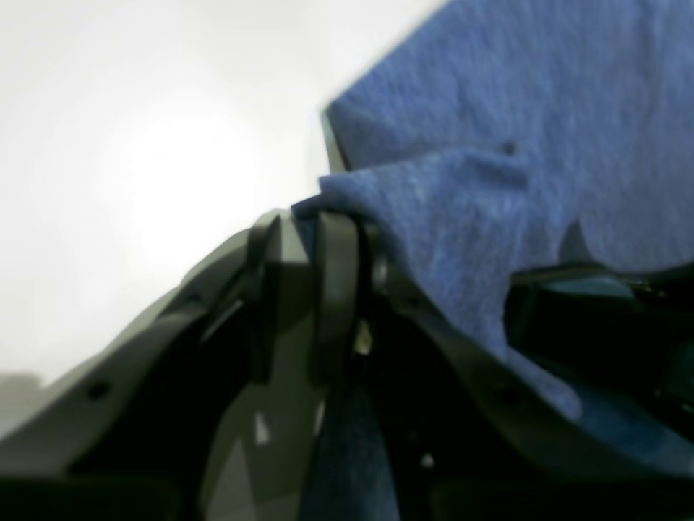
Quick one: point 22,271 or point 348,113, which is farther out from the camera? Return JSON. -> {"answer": "point 348,113"}
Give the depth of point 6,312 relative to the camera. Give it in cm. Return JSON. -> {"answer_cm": 9.3}
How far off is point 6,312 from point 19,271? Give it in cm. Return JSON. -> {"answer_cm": 1.1}
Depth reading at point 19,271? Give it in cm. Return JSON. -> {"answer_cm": 9.4}
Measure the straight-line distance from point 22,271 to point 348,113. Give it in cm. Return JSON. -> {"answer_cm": 10.9}
